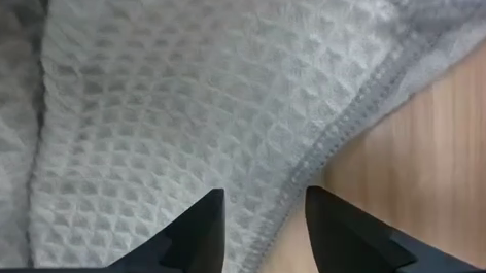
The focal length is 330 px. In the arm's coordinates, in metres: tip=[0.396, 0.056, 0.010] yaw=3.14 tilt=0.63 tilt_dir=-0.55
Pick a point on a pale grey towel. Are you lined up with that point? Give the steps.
Pale grey towel: at (188, 110)
Spot straight below the gripper: (270, 199)
Gap right in the picture ≈ -0.030 m
Gap up in the picture ≈ 0.032 m
Picture right, in the arm's axes = (cos(yaw), sin(yaw)) = (cos(3.14), sin(3.14)) = (-1.000, 0.002)
Picture up, in the arm's axes = (-sin(yaw), cos(yaw)) = (-0.002, -1.000)
Move = gap right * picture right + gap up * picture up = -0.030 * (-1.000, 0.002) + 0.032 * (-0.002, -1.000) = (0.030, -0.032) m
Goal = tip + move = (0.396, 0.056) + (0.030, -0.032) = (0.426, 0.024) m
Length of the move = sqrt(0.030^2 + (-0.032)^2) = 0.044 m
Lined up (within 0.02 m)? 0.044 >= 0.02, so no
